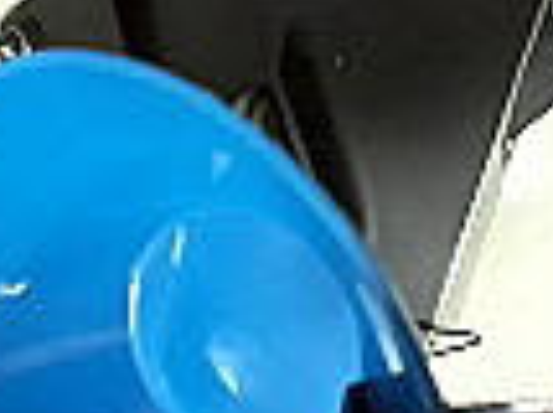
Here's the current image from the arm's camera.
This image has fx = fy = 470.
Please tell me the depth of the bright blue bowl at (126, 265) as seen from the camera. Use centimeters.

19.8 cm.

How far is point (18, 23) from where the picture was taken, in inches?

24.4 in.

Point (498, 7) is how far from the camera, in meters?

0.351 m.

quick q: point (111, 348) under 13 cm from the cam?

No.

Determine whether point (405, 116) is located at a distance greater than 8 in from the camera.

Yes.

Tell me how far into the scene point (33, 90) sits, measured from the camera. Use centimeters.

14.8 cm.

